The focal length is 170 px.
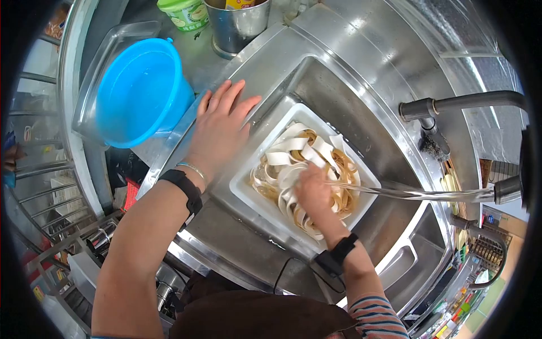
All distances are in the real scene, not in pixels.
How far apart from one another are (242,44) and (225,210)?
48.6cm

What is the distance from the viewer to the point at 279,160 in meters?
0.50

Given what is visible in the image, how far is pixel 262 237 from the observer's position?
570mm

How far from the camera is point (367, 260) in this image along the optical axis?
307 millimetres

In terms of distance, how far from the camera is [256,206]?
49.8 centimetres

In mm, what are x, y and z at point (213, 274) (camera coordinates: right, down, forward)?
(-120, 229, 316)

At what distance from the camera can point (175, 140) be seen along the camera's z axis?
0.30 m

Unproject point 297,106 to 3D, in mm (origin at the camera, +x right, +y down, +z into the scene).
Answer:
(82, -176, 466)

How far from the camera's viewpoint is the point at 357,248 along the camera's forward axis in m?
0.32

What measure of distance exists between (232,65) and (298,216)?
45.9cm

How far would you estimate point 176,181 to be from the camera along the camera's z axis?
8.17 inches

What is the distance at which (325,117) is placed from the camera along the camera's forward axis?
1.876ft

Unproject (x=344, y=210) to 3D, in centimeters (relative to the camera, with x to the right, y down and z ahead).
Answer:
(26.5, 14.6, 55.4)

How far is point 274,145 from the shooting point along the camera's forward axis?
1.756ft

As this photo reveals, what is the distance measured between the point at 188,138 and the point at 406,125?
0.48 m
